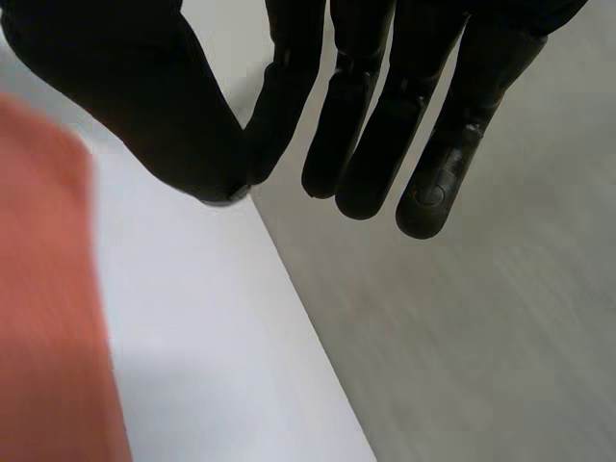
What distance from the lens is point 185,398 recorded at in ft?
1.037

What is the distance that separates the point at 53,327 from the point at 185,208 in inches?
11.33

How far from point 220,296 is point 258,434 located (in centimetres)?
16.2

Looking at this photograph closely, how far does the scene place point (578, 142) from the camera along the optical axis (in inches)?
22.21

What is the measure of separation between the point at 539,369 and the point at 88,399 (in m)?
0.536

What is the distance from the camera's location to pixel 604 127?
554 mm

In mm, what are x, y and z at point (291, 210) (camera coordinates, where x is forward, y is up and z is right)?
(766, 35, -27)

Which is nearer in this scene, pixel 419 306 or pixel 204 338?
pixel 204 338

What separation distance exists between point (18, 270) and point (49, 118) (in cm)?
20.5

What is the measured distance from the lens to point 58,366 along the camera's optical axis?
9.50 inches

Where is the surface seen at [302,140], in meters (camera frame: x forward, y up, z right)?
(0.804, 0.186, -0.004)

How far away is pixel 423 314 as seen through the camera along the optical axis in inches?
23.48

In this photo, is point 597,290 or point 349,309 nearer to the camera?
point 597,290

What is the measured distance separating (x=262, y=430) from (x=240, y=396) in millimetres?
40

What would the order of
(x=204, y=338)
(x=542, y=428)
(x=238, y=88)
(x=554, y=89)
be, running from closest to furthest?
(x=204, y=338) → (x=542, y=428) → (x=554, y=89) → (x=238, y=88)

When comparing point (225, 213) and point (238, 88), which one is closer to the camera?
point (225, 213)

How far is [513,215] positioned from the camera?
1.896 feet

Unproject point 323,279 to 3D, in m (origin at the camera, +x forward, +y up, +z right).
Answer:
(0.691, -0.094, 0.035)

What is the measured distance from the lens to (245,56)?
87.1 cm

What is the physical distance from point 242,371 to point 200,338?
0.062m

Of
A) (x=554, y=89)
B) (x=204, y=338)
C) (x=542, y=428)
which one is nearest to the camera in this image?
(x=204, y=338)

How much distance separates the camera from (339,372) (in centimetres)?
63.0

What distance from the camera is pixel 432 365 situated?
0.570 metres
